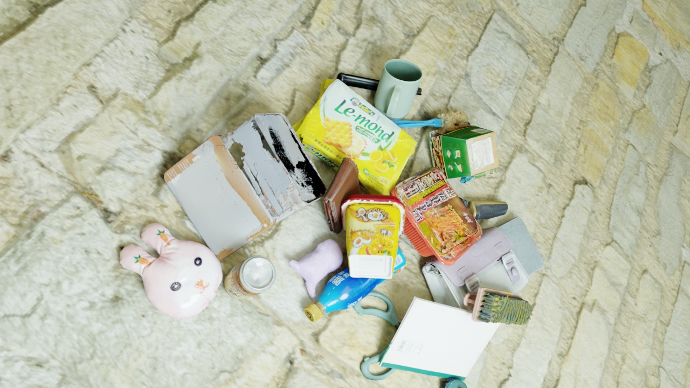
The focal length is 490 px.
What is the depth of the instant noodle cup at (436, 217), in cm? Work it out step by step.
Opposite edges: (405, 179), (459, 257)
Actual span ≈ 19.2 cm
Span in the image = sqrt((459 - 405)^2 + (257 - 179)^2) = 95 px
Depth = focal length * actual span / span in the image = 490 * 19.2 / 95 = 99.0 cm
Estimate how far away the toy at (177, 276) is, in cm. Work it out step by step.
Opposite edges: (142, 229), (211, 300)
Actual span ≈ 15.7 cm
Span in the image = sqrt((211 - 142)^2 + (300 - 229)^2) = 99 px
Depth = focal length * actual span / span in the image = 490 * 15.7 / 99 = 77.7 cm
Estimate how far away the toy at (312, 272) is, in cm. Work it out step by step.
Opposite edges: (295, 271), (338, 244)
Actual span ≈ 9.3 cm
Span in the image = sqrt((338 - 295)^2 + (271 - 244)^2) = 51 px
Depth = focal length * actual span / span in the image = 490 * 9.3 / 51 = 89.4 cm
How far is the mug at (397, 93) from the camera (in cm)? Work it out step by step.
Opposite edges: (407, 61), (388, 118)
Actual span ≈ 12.6 cm
Span in the image = sqrt((407 - 388)^2 + (118 - 61)^2) = 60 px
Depth = focal length * actual span / span in the image = 490 * 12.6 / 60 = 102.9 cm
